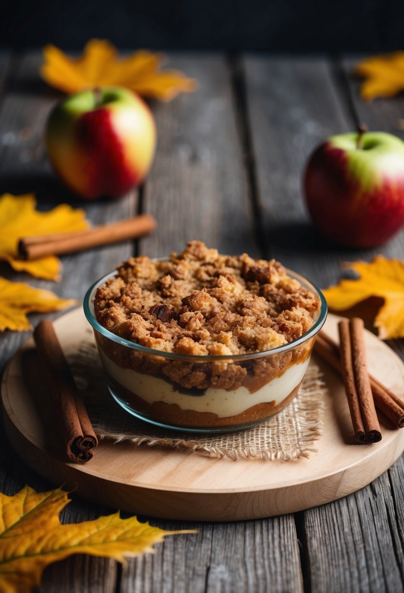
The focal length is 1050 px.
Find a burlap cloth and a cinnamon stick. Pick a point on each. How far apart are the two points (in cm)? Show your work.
Burlap cloth: pixel (231, 445), depth ≈ 63.8 cm
Cinnamon stick: pixel (65, 395), depth ≈ 65.5 cm
Difference across the image ≈ 10.7 cm
Depth difference = 65.5 - 63.8 = 1.7 cm
Distance = √(difference across the image² + depth difference²) = √(10.7² + 1.7²) = 10.8 cm
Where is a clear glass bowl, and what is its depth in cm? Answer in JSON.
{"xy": [210, 402], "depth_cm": 62.3}
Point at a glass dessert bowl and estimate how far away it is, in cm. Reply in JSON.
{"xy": [203, 337], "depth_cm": 63.1}
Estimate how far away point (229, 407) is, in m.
0.626
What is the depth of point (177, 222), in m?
0.978
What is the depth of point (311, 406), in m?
0.678
